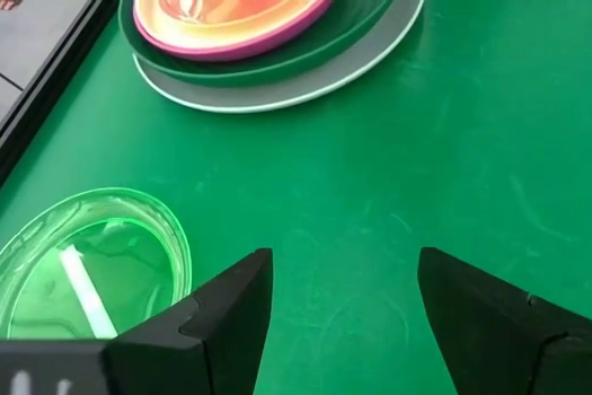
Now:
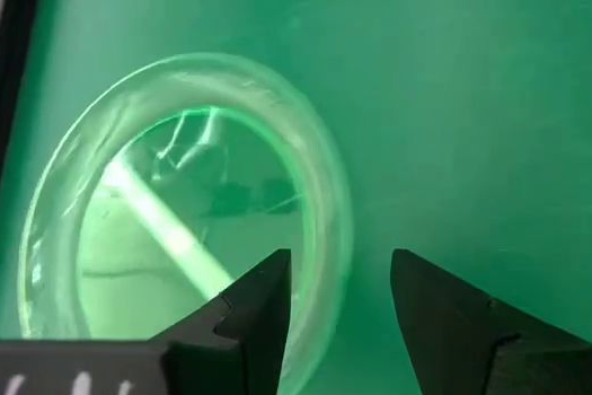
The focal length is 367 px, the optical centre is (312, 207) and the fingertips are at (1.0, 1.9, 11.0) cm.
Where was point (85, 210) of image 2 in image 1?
[31, 270]
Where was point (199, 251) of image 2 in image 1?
[102, 310]
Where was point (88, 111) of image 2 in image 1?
[52, 208]
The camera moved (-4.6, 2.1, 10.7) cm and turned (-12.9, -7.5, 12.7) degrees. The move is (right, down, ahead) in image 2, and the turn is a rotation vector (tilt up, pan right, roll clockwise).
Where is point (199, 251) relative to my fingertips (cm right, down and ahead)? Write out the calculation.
In image 1: (102, 310)
Lens distortion: small, but the point shifts too little to triangulate reliably
Depth ≈ 14.4 cm
Right of the camera = (x - centre x) × depth / focal length = (199 - 312) × 14.4 / 367 = -4.4 cm
Down from the camera = (y - centre y) × depth / focal length = (251 - 207) × 14.4 / 367 = 1.7 cm
From the fingertips = (right, down, depth) - fingertips = (-4.4, 1.7, 14.4) - (1.0, 1.9, 11.0) = (-5.4, -0.2, 3.4) cm
Between the fingers? no
